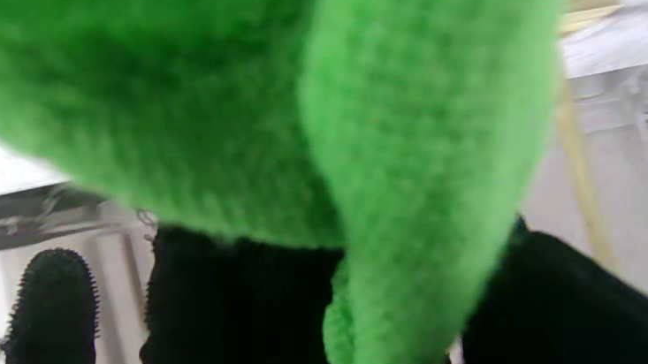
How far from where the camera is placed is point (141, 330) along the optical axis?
0.47m

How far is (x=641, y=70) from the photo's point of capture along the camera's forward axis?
0.89 metres

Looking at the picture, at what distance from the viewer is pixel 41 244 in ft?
1.53

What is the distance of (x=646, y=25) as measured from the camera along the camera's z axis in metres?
0.51

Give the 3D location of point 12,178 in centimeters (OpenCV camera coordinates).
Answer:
(-25.9, -0.3, 38.6)

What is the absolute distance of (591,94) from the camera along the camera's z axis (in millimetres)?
831

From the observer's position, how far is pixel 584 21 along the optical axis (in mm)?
374

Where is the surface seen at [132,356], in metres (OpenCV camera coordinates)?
(-0.190, 0.173, 0.461)

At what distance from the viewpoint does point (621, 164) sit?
2.757 ft

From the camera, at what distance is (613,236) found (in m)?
0.79

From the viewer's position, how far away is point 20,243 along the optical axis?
46.3 cm
